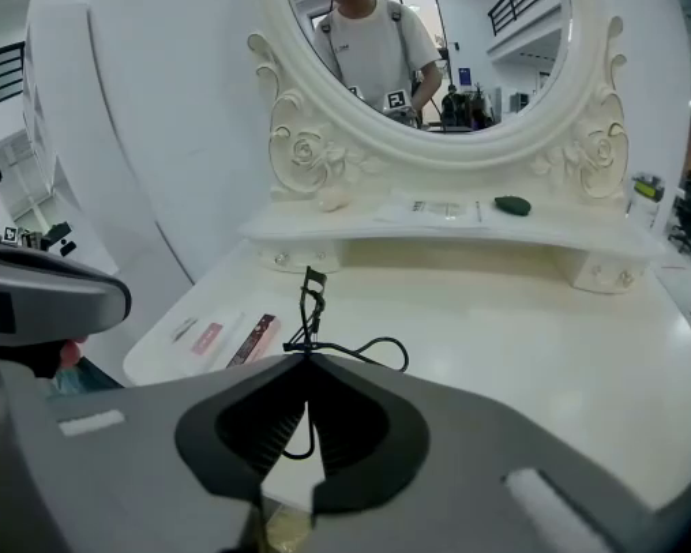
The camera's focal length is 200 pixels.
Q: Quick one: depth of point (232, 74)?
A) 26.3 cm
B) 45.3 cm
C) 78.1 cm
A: A)
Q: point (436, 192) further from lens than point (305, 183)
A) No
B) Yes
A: A)
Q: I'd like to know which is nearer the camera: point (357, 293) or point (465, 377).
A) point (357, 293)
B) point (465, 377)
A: B)
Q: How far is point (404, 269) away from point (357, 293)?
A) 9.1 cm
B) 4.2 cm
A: A)
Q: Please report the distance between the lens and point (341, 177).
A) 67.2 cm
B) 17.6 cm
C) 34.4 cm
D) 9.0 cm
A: C)
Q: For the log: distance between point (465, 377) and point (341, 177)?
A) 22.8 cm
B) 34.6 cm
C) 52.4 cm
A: B)
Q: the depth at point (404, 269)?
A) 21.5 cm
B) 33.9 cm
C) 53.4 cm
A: B)
